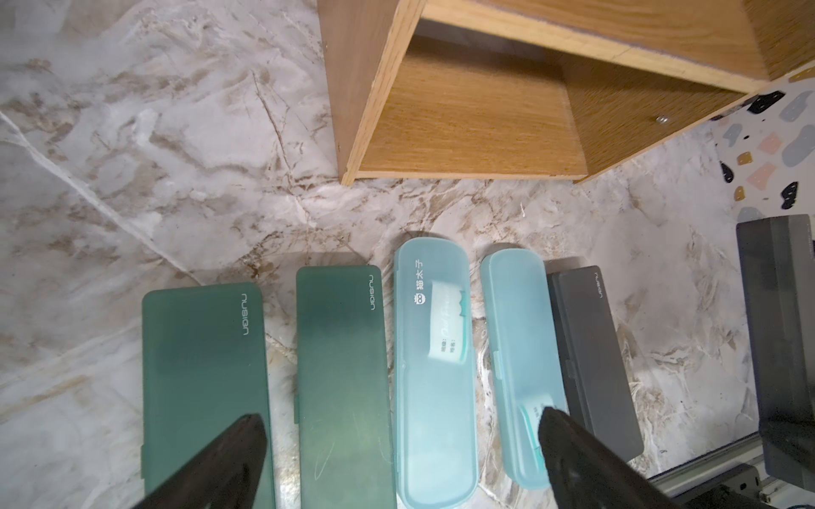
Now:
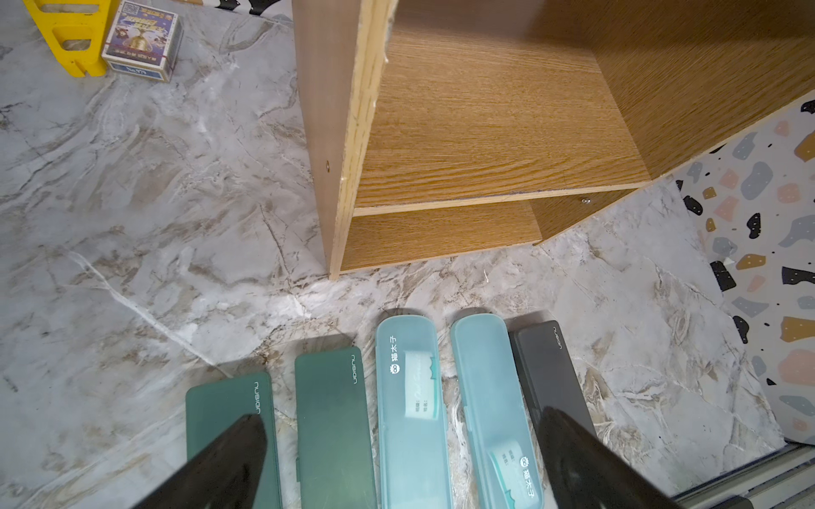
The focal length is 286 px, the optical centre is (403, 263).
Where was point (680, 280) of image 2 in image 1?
[711, 244]
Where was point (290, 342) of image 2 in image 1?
[289, 254]
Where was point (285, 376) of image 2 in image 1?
[281, 296]
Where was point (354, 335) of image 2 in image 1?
[369, 256]
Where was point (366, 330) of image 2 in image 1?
[383, 252]
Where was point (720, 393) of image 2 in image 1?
[737, 363]
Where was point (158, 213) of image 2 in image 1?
[104, 54]
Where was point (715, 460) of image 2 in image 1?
[728, 428]
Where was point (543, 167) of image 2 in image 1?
[667, 25]
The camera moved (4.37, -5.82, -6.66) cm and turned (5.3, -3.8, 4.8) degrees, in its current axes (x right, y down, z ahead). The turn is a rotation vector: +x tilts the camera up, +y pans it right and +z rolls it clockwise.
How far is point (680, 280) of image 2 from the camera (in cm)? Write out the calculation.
Match in image 1: (711, 244)
Lens distortion: small
With the camera's turn undone = (711, 244) rotated by (-5.3, 3.8, -4.8) degrees = (751, 242)
Shift in x = 751 - 680 = 71 px
Pixels from centre = 751 - 403 = 348 px
Depth = (focal length * move right - pixels from centre * move ahead) / shift = (286 * 4.37 - 348 * (-6.66)) / 71 = (1249.82 - (-2317.68)) / 71 = 3567.5 / 71 = 50.2 cm
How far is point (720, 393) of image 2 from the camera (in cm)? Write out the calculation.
Match in image 1: (737, 363)
Lens distortion: small, but non-square pixels can throw off triangulation
Estimated depth: about 45.6 cm
